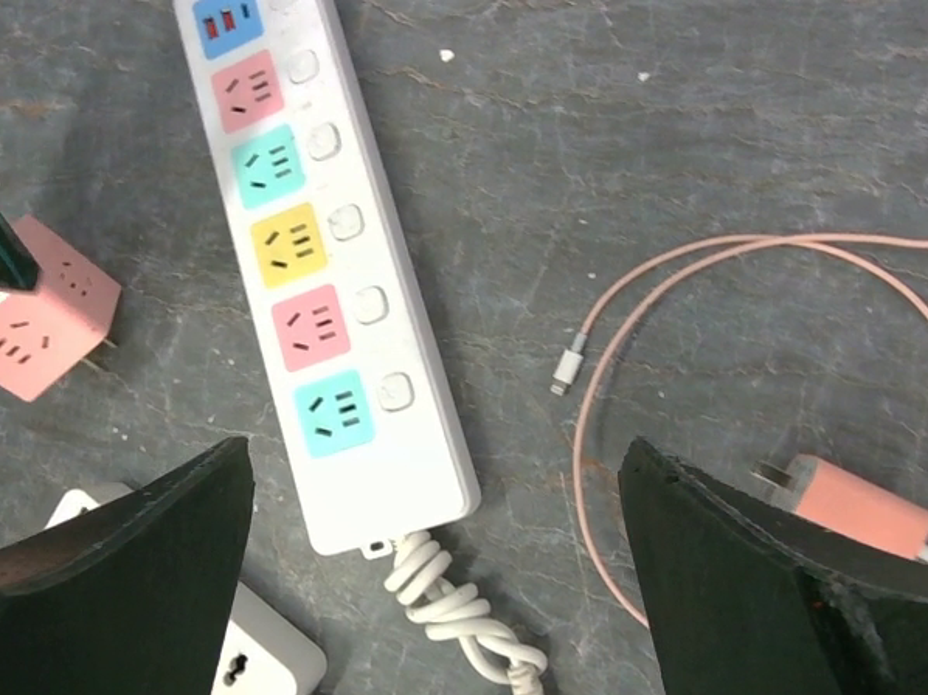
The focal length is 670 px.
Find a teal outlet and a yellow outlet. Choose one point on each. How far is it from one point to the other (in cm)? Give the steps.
Teal outlet: pixel (329, 399), depth ~ 30.8 cm
Yellow outlet: pixel (284, 236), depth ~ 32.1 cm
Offset across the image ~ 8.1 cm
Depth offset = 32.1 - 30.8 = 1.3 cm
Straight-line distance = sqrt(offset across the image**2 + depth offset**2) = sqrt(8.1**2 + 1.3**2) = 8.2 cm
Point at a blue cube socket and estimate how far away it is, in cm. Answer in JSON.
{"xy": [239, 31], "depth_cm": 33.5}
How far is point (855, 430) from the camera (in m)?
0.281
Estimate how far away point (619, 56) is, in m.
0.316
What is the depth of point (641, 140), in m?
0.311
